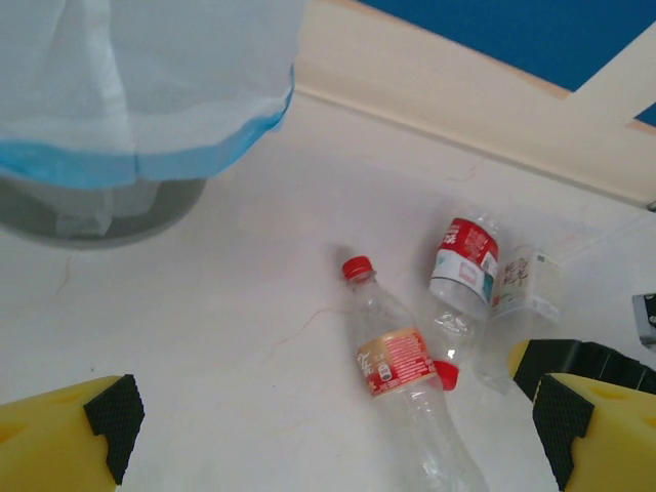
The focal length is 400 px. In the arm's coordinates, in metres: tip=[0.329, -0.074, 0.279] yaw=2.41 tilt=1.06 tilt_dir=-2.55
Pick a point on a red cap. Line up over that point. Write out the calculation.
Red cap: at (446, 375)
Spot straight below the gripper: (196, 463)
Gap right in the image ≈ 0.211 m
Gap up in the image ≈ 0.076 m
Image right, in the arm's axes = (cos(yaw), sin(yaw)) = (cos(2.41), sin(2.41)) = (-0.744, 0.668)
Image up, in the arm's axes = (-sin(yaw), cos(yaw)) = (-0.668, -0.744)
Move = gap right · image right + gap up · image up = 0.211 · (-0.744, 0.668) + 0.076 · (-0.668, -0.744) = (-0.208, 0.084) m
Target = tip + move = (0.329, -0.074) + (-0.208, 0.084) = (0.121, 0.010) m
Length of the move = √((-0.208)² + 0.084²) = 0.224 m
Already lined up (within 0.02 m)? 0.224 ≥ 0.02, so no
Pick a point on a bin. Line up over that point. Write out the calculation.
Bin: at (92, 210)
Spot straight below the gripper: (196, 463)
Gap right in the image ≈ -0.112 m
Gap up in the image ≈ 0.163 m
Image right, in the arm's axes = (cos(yaw), sin(yaw)) = (cos(2.41), sin(2.41)) = (-0.744, 0.668)
Image up, in the arm's axes = (-sin(yaw), cos(yaw)) = (-0.668, -0.744)
Move = gap right · image right + gap up · image up = -0.112 · (-0.744, 0.668) + 0.163 · (-0.668, -0.744) = (-0.026, -0.196) m
Target = tip + move = (0.329, -0.074) + (-0.026, -0.196) = (0.303, -0.270) m
Length of the move = √((-0.026)² + (-0.196)²) = 0.198 m
Already lined up (within 0.02 m)? 0.198 ≥ 0.02, so no
